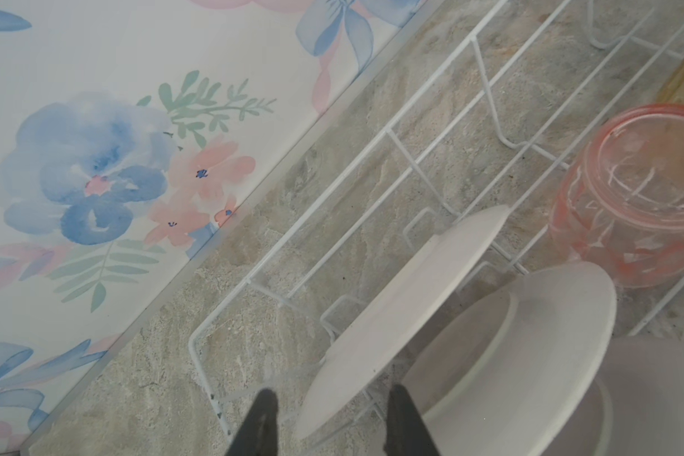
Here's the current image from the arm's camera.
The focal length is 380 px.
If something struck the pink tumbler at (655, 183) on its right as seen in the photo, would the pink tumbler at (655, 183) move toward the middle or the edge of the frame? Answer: the middle
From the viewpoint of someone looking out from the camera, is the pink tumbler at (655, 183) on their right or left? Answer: right
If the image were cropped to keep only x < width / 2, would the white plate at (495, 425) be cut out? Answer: yes
